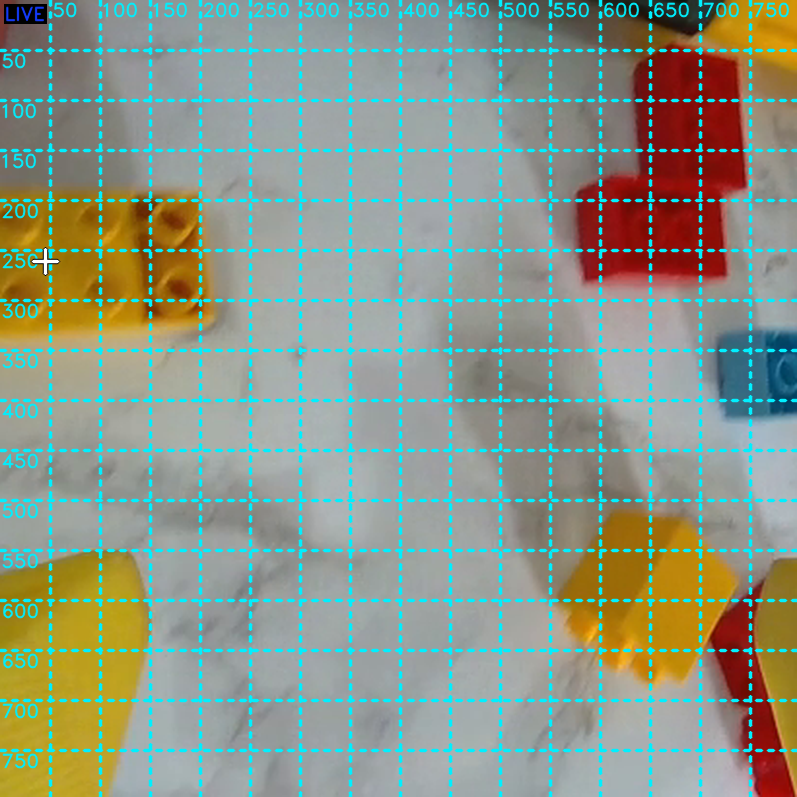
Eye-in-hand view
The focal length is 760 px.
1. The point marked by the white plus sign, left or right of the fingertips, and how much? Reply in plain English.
Taken left-right from the claw, the point marked by the white plus sign is located 8.8 cm to the left.
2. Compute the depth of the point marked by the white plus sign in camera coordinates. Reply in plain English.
Along the camera's viewing axis, the point marked by the white plus sign is 16.2 cm out.
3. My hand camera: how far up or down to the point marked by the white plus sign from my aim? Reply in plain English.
Viewed through the wrist-mounted camera, the point marked by the white plus sign is displaced vertically from the gripper's boresight by 1.1 cm up.
